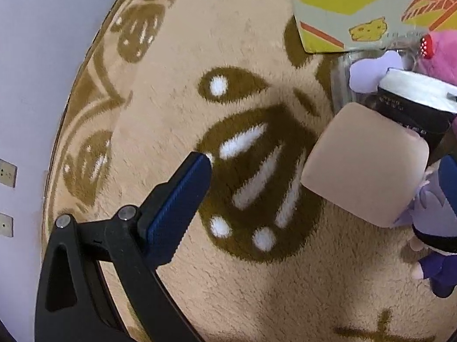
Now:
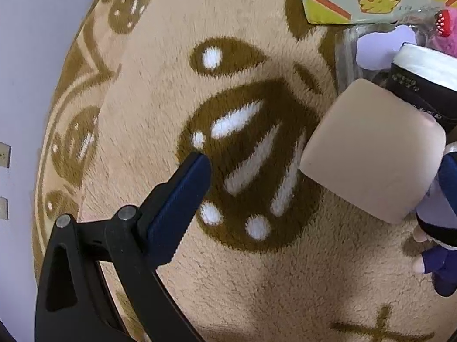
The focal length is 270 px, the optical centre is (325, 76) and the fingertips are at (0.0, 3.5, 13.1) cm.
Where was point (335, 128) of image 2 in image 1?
[330, 145]
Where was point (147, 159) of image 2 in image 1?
[160, 178]
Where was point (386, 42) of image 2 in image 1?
[375, 67]
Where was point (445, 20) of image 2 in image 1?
[428, 44]
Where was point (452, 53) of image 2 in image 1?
[435, 73]
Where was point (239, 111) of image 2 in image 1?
[245, 133]
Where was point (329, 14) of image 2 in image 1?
[324, 43]
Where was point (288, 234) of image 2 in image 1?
[291, 244]
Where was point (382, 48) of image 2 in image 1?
[372, 72]
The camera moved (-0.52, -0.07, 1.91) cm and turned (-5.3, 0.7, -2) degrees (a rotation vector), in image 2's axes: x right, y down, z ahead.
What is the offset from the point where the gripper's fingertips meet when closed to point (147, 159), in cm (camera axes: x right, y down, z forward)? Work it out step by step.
Same point in image 1: (160, 178)
Lens distortion: too large to triangulate
Estimated depth ≈ 17.0 cm
Right of the camera ≈ -13.9 cm
Down from the camera ≈ 6.5 cm
From the fingertips = (right, down, depth) - fingertips = (-13.9, 6.5, 17.0) - (0.0, 3.5, 13.1) = (-13.9, 3.0, 3.9) cm
Would the fingertips close on that exact spot? no
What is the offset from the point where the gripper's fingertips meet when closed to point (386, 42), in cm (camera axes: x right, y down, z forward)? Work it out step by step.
Same point in image 1: (375, 67)
Lens distortion: too large to triangulate
Estimated depth ≈ 17.7 cm
Right of the camera = (x - centre x) × depth / focal length = (386 - 325) × 17.7 / 270 = 4.0 cm
Down from the camera = (y - centre y) × depth / focal length = (42 - 76) × 17.7 / 270 = -2.2 cm
From the fingertips = (right, down, depth) - fingertips = (4.0, -2.2, 17.7) - (0.0, 3.5, 13.1) = (4.0, -5.7, 4.6) cm
Would the fingertips close on that exact spot? no
